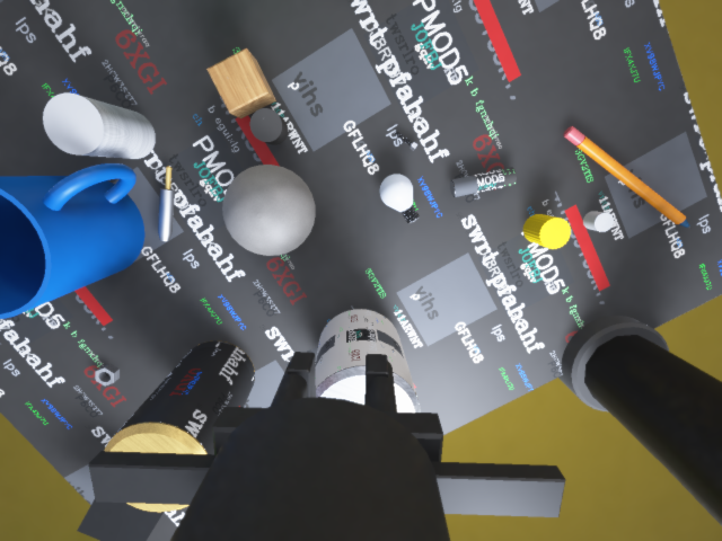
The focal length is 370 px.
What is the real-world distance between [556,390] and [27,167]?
51.62 inches

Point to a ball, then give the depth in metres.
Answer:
(269, 210), 0.246 metres

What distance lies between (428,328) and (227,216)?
0.197 m

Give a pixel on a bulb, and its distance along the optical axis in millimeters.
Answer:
(399,196), 286 millimeters

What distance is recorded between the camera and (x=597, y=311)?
1.125 feet

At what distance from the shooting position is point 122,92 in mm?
286

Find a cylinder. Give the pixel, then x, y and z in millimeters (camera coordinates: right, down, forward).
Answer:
(269, 126), at (-66, -103, 269)

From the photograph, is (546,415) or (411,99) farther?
(546,415)

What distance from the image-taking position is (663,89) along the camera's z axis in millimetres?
297

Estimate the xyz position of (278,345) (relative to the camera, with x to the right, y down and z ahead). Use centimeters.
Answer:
(-7.6, 6.9, 34.2)

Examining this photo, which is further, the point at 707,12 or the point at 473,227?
the point at 707,12

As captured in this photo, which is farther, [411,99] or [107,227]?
[411,99]

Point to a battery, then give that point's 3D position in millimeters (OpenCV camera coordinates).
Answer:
[483, 182], at (97, -70, 297)

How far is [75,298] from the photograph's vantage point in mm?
325

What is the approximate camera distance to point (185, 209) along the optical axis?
309 mm

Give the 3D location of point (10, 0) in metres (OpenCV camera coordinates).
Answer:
(-0.251, -0.194, 0.268)

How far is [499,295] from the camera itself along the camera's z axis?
0.336 metres

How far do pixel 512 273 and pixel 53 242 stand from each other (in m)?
0.333

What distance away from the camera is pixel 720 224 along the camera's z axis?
32.6 cm

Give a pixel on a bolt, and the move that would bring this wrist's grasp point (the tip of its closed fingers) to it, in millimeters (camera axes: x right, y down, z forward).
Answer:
(407,141), offset (46, -149, 138)

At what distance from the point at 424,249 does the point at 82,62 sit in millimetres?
300

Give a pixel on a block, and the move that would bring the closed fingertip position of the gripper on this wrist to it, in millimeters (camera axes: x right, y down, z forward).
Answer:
(241, 83), offset (-73, -176, 100)

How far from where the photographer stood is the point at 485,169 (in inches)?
12.13
